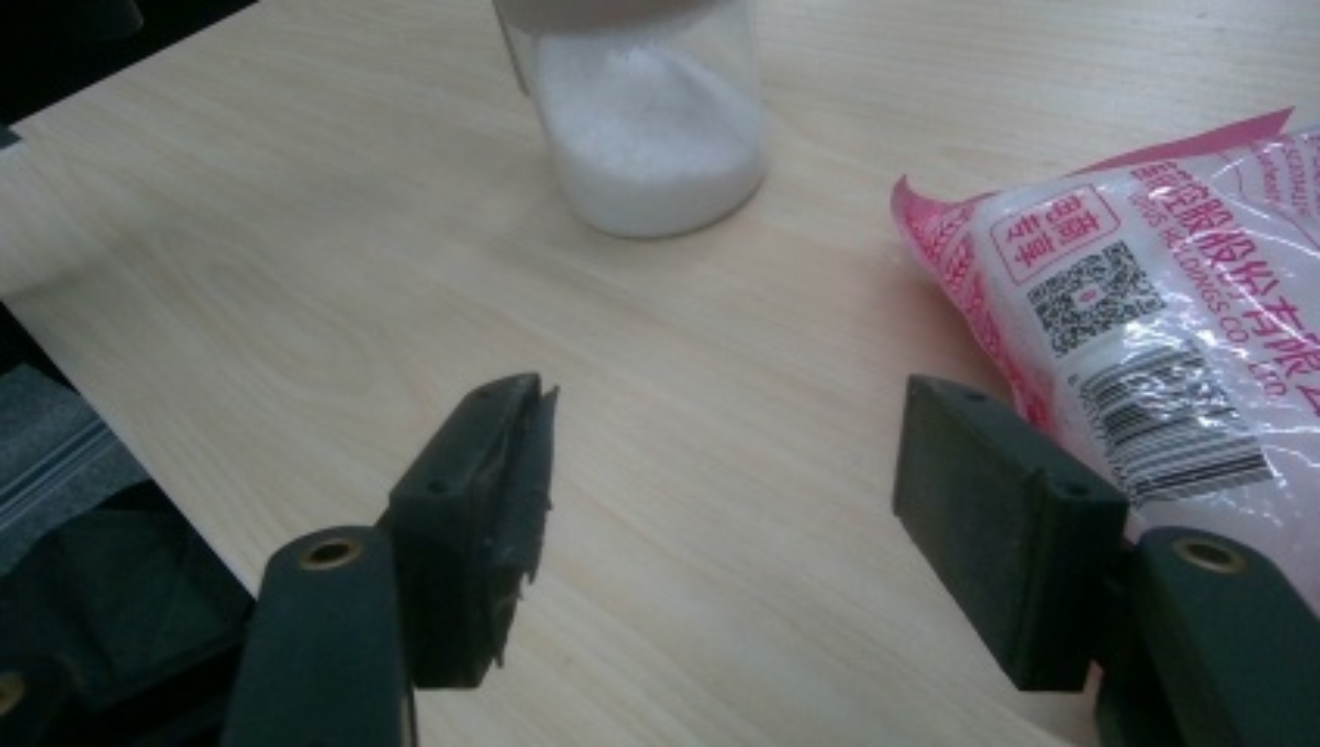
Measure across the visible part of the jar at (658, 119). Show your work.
True span ≈ 7.6 cm
Edges: (540, 119), (764, 119)
Span in the image = 764 − 540 = 224 px
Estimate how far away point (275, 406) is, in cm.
22.3
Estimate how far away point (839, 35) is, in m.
0.314
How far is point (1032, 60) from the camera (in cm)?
27.3
